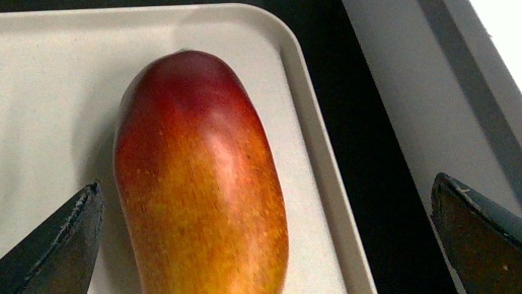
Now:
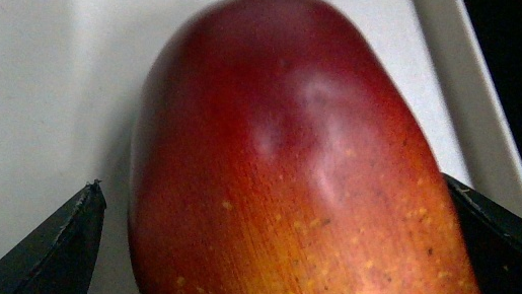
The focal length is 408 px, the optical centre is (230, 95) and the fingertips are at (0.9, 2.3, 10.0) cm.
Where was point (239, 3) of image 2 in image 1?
[175, 56]
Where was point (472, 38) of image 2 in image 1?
[310, 86]
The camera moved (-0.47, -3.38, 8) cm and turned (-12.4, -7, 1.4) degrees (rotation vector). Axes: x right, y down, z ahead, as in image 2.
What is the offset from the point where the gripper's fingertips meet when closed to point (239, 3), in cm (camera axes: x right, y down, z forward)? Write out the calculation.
In image 1: (175, 56)
Lens distortion: small
With the camera's turn undone = (175, 56) rotated by (12.4, 7, -1.4) degrees = (222, -35)
Parallax in y = -35 - 3 = -38 px
Pixels from centre = -35 - 95 = -130 px
Depth = (focal length * move down - pixels from centre * move ahead) / parallax = (408 * (-3.38) - (-130) * 8) / (-38) = (-1379.04 - (-1040)) / (-38) = -339.04 / (-38) = 8.9 cm
Right of the camera = (x - centre x) * depth / focal length = (239 - 230) * 8.9 / 408 = 0.2 cm
Down from the camera = (y - centre y) * depth / focal length = (3 - 95) * 8.9 / 408 = -2.0 cm
From the fingertips = (right, down, depth) - fingertips = (0.2, -2.0, 8.9) - (0.9, 2.3, 10.0) = (-0.7, -4.3, -1.1) cm
Between the fingers? no
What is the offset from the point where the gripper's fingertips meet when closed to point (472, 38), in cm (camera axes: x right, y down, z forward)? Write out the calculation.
In image 1: (310, 86)
Lens distortion: small
With the camera's turn undone = (310, 86) rotated by (12.4, 7, -1.4) degrees = (365, -9)
Parallax in x = 365 - 472 = -107 px
Pixels from centre = 365 - 230 = 135 px
Depth = (focal length * move right - pixels from centre * move ahead) / parallax = (408 * (-0.47) - 135 * 8) / (-107) = (-191.76 - 1080) / (-107) = -1271.76 / (-107) = 11.9 cm
Right of the camera = (x - centre x) * depth / focal length = (472 - 230) * 11.9 / 408 = 7.1 cm
Down from the camera = (y - centre y) * depth / focal length = (38 - 95) * 11.9 / 408 = -1.7 cm
From the fingertips = (right, down, depth) - fingertips = (7.1, -1.7, 11.9) - (0.9, 2.3, 10.0) = (6.2, -4.0, 1.9) cm
Between the fingers? no
